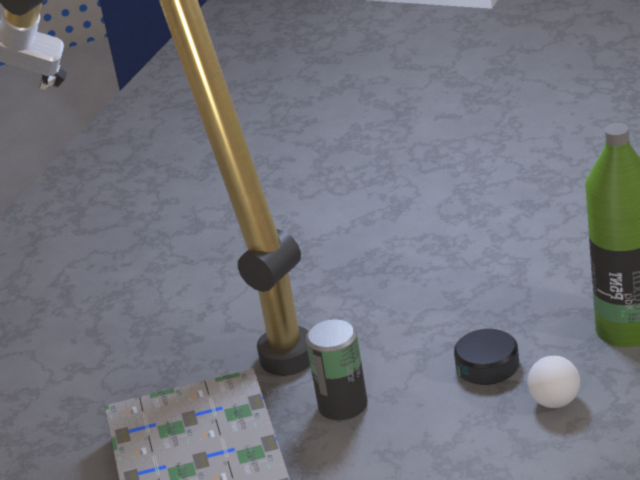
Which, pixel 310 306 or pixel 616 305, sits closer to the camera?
pixel 616 305

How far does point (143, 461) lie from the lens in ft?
7.600

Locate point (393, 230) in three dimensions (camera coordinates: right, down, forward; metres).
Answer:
(0.110, -0.014, 2.779)

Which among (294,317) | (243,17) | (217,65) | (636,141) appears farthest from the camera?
(243,17)

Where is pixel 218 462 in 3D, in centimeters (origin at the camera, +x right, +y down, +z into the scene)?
(-12.5, 27.5, 229.5)

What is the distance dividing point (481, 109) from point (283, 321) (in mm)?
717

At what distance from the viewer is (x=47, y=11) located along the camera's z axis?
190.47 inches

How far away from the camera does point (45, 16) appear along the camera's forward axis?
15.889 feet

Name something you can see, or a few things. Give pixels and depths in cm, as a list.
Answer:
- ball [553, 381]: 234.0 cm

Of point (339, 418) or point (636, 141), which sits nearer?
point (339, 418)

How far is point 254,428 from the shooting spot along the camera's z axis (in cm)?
234.0

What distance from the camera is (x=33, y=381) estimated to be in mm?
2588

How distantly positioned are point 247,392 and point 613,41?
3.644ft

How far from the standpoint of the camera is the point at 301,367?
98.92 inches

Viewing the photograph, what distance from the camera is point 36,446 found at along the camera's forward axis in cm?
246.5

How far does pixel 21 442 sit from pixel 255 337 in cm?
35.8

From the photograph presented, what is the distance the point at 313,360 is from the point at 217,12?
1263 millimetres

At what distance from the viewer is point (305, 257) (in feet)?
9.028
